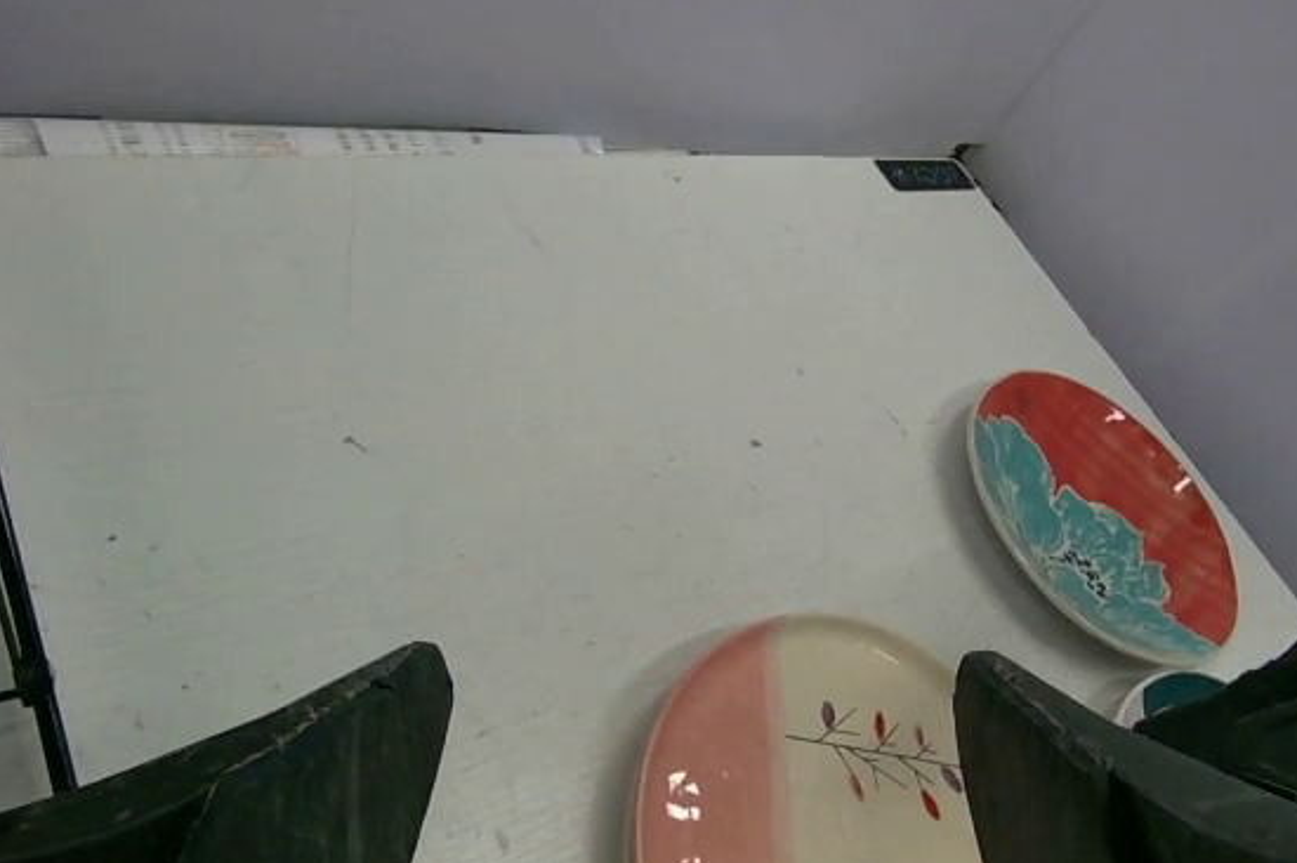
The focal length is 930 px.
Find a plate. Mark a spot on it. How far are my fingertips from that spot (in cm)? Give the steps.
Where the fingertips would meet: at (696, 670), depth ≈ 14.9 cm
Plate: at (1090, 498), depth ≈ 60.5 cm
Forward = object depth − fingertip depth = 60.5 − 14.9 = 45.6 cm
Right of the fingertips ≈ 24.2 cm
Down from the fingertips ≈ -6.1 cm
Total distance = √(forward² + right² + down²) = √(45.6² + 24.2² + (-6.1)²) = 52.0 cm
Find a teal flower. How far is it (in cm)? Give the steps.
Location: (1069, 538)
Opposite edges: (977, 455), (1201, 657)
Apparent size = √((1201 − 977)² + (657 − 455)²) = 302 px
Physical size ≈ 18.1 cm
Depth = focal length × physical size ÷ apparent size = 930 × 18.1 ÷ 302 = 55.7 cm
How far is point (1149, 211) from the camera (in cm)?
74.7
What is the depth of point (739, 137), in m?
0.667
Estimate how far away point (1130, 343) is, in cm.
78.4
